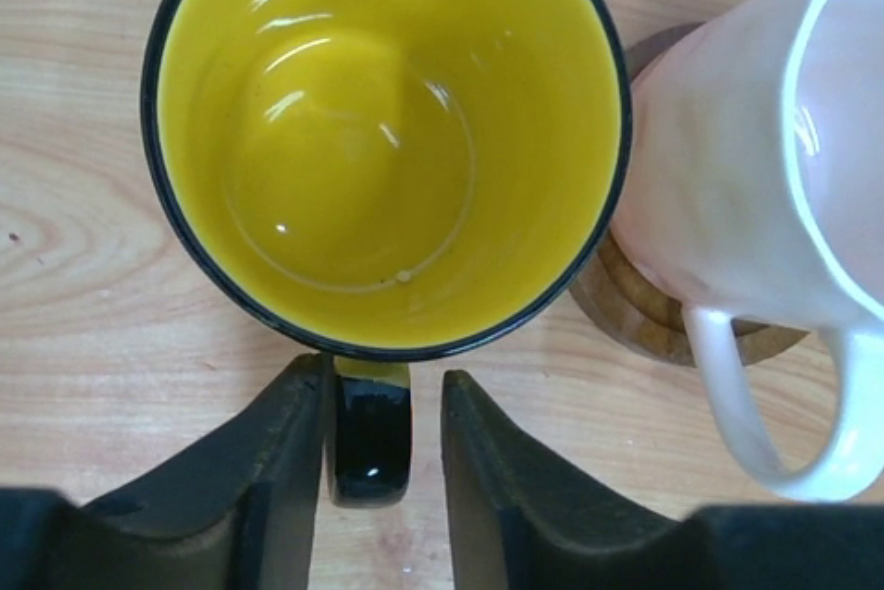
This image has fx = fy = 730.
> Say how far the tool tip is from the wooden coaster seen at 622,302. Round it. Use a full sentence.
The separation between the fingertips and the wooden coaster seen at 622,302 measures 11 cm.
> how far the yellow cup from gripper fingers
Round it. Use a full sentence.
Right now, the yellow cup is 8 cm from the gripper tips.
